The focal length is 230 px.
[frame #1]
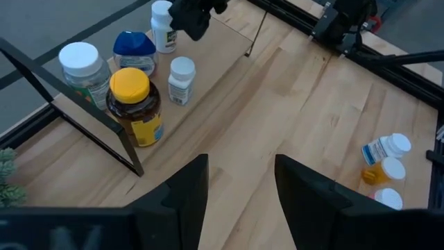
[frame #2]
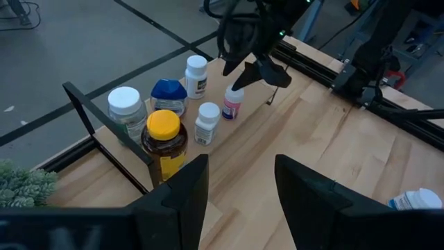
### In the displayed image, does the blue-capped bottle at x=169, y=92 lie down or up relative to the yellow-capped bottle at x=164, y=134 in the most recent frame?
up

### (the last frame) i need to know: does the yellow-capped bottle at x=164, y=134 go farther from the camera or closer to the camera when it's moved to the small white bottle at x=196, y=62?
farther

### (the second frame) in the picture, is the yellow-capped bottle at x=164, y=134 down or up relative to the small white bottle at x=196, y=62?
down

